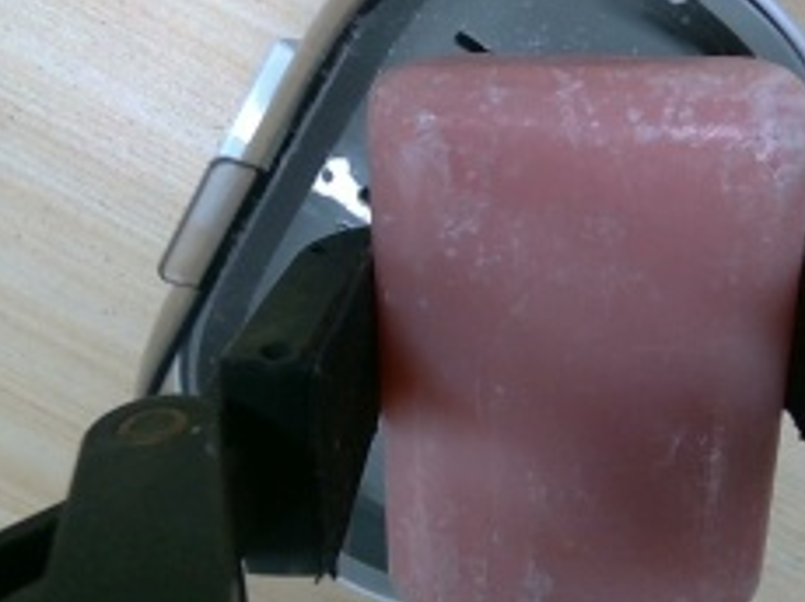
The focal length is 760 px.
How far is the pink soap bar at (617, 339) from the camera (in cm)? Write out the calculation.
Real span ≈ 4.5 cm
Opposite edges: (383, 339), (789, 339)
Apparent span = 789 - 383 = 406 px
Distance = focal length × real span / apparent span = 760 × 4.5 / 406 = 8.4 cm
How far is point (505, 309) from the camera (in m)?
0.082
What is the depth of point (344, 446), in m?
0.077
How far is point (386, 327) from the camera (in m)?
0.085
